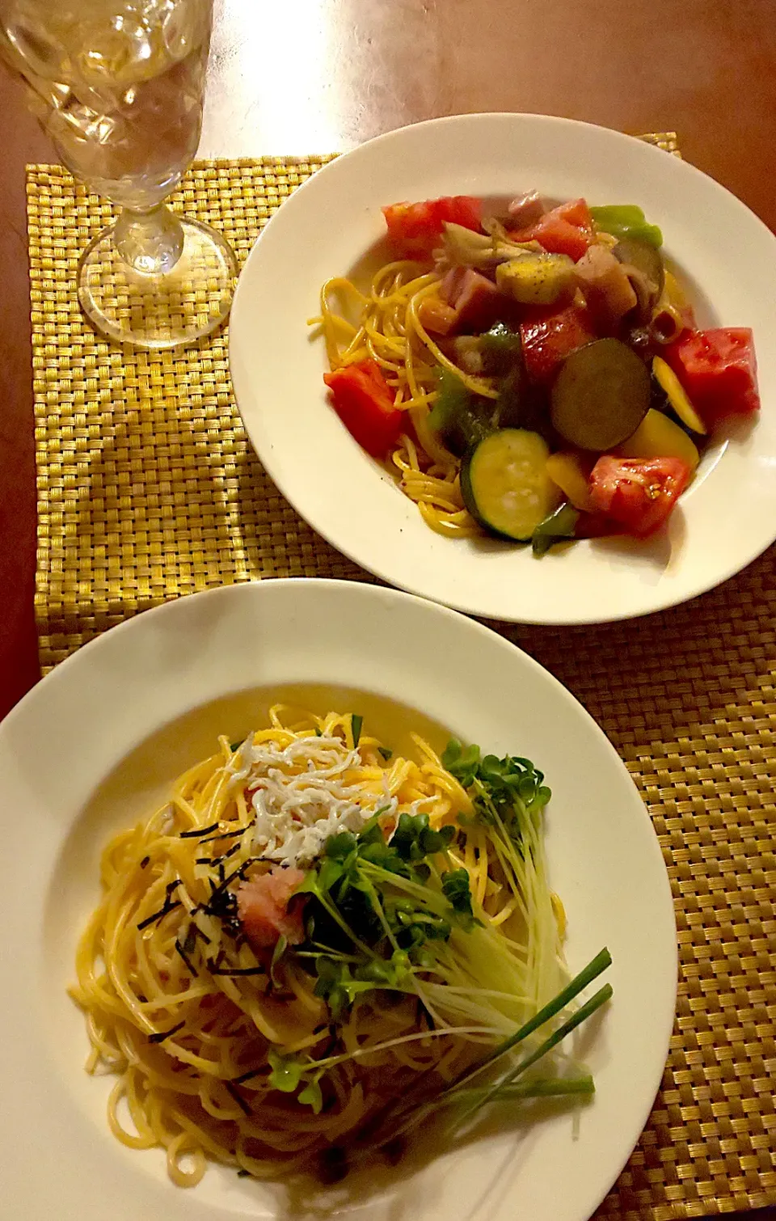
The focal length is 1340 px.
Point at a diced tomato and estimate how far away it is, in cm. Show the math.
Position in the image: (638, 490)
Edge pixels: (591, 493), (686, 486)
Span in the image = sqrt((686 - 591)^2 + (493 - 486)^2) = 95 px
True span ≈ 3.9 cm
Depth = focal length * true span / span in the image = 1340 * 3.9 / 95 = 55.0 cm
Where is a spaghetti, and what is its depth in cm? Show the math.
Position in the image: (316, 984)
Edge pixels: (93, 1072), (546, 790)
Span in the image = sqrt((546 - 93)^2 + (1072 - 790)^2) = 534 px
True span ≈ 18.7 cm
Depth = focal length * true span / span in the image = 1340 * 18.7 / 534 = 46.9 cm
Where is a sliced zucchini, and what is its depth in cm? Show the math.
Position in the image: (599, 395)
Edge pixels: (579, 448), (620, 342)
Span in the image = sqrt((620 - 579)^2 + (448 - 342)^2) = 114 px
True span ≈ 4.8 cm
Depth = focal length * true span / span in the image = 1340 * 4.8 / 114 = 56.4 cm
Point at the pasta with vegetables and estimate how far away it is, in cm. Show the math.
Position in the image: (529, 368)
Edge pixels: (321, 313), (757, 408)
Span in the image = sqrt((757 - 321)^2 + (408 - 313)^2) = 446 px
True span ≈ 19.5 cm
Depth = focal length * true span / span in the image = 1340 * 19.5 / 446 = 58.6 cm
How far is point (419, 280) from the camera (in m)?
0.62
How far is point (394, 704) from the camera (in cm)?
51.1
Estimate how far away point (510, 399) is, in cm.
58.8
